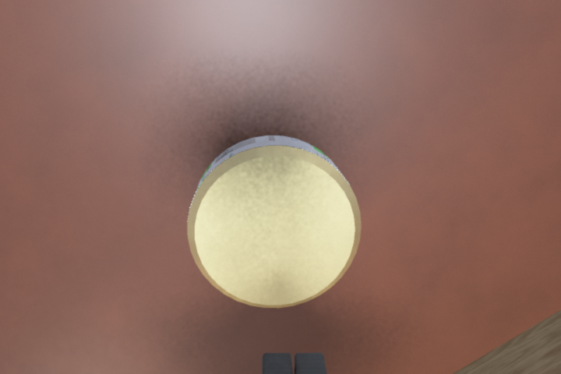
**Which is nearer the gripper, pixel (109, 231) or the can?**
The answer is the can.

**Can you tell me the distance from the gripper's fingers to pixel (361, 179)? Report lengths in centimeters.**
It measures 14.5 cm.

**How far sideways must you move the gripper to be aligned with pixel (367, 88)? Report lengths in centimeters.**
Something like 4.6 cm to the right.

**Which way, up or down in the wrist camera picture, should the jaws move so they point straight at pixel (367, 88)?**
That's a move up.

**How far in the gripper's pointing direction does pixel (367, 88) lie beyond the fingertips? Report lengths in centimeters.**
Still 13.8 cm.

